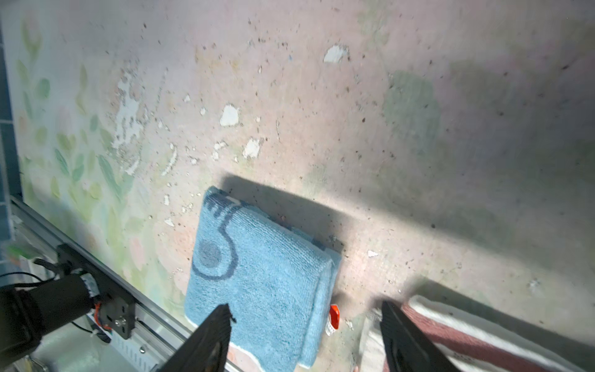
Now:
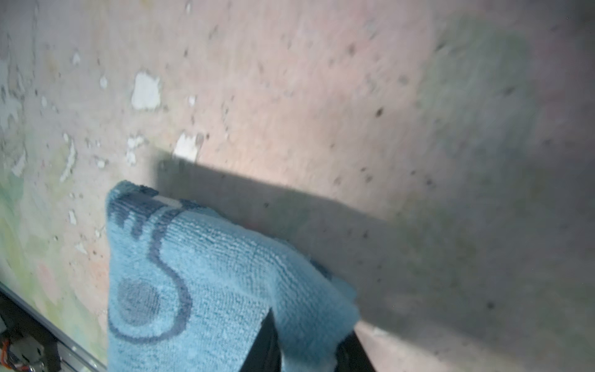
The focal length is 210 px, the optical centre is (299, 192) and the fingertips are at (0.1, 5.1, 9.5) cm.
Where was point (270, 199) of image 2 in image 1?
[303, 174]
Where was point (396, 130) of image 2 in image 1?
[372, 129]
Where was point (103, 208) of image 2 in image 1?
[200, 198]
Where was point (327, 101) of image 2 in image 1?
[335, 115]
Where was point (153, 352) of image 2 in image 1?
[215, 286]
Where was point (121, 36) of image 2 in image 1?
[218, 85]
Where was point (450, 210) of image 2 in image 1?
[404, 171]
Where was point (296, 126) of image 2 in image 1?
[319, 130]
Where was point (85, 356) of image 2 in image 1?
[158, 313]
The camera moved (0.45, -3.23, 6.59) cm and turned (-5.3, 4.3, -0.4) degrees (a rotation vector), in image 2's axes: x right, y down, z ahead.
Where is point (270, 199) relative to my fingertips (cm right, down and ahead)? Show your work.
Same point in image 1: (303, 174)
Lens distortion: small
Corrected for the turn = (303, 174) rotated by (5.3, -4.3, 0.4) degrees = (287, 154)
Shift in y = 154 - 199 = -45 px
Pixels from centre = 154 - 192 = -38 px
Depth = (focal length * move down - pixels from centre * move ahead) / shift = (210 * (-3.23) - (-38) * 6.59) / (-45) = (-678.3 - (-250.42)) / (-45) = -427.88 / (-45) = 9.5 cm
Right of the camera = (x - centre x) * depth / focal length = (270 - 299) * 9.5 / 210 = -1.3 cm
Down from the camera = (y - centre y) * depth / focal length = (199 - 192) * 9.5 / 210 = 0.3 cm
Offset = (right, down, depth) - fingertips = (-1.3, 0.3, 9.5) - (0.1, 5.1, 9.5) = (-1.4, -4.8, 0.0) cm
If I closed now, would that point be between the fingertips? no
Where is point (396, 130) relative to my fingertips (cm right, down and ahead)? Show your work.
Same point in image 1: (372, 129)
Lens distortion: small
Corrected for the turn = (372, 129) rotated by (5.3, -4.3, 0.4) degrees = (357, 109)
Shift in x = 357 - 396 = -39 px
Pixels from centre = 357 - 299 = 58 px
Depth = (focal length * move right - pixels from centre * move ahead) / shift = (210 * 0.45 - 58 * 6.59) / (-39) = (94.5 - 382.22) / (-39) = -287.72 / (-39) = 7.4 cm
Right of the camera = (x - centre x) * depth / focal length = (396 - 299) * 7.4 / 210 = 3.4 cm
Down from the camera = (y - centre y) * depth / focal length = (130 - 192) * 7.4 / 210 = -2.2 cm
Offset = (right, down, depth) - fingertips = (3.4, -2.2, 7.4) - (0.1, 5.1, 9.5) = (3.3, -7.3, -2.1) cm
If I closed now, would that point be between the fingertips? no
